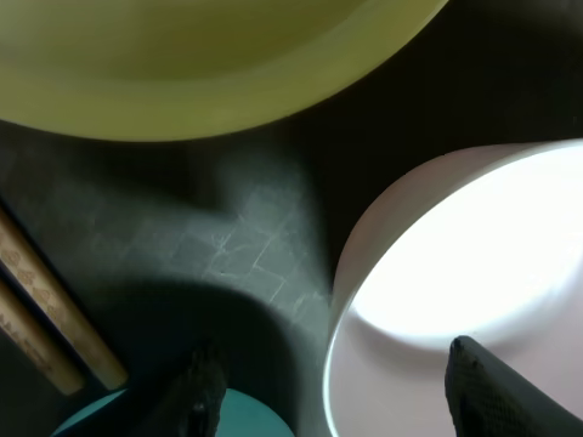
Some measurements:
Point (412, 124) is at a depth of 12.0 cm.
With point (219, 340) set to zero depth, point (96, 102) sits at -4.2 cm.
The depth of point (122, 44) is 10.6 cm.
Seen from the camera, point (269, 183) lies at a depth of 12.4 cm.
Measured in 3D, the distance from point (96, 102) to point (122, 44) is 1.7 cm.
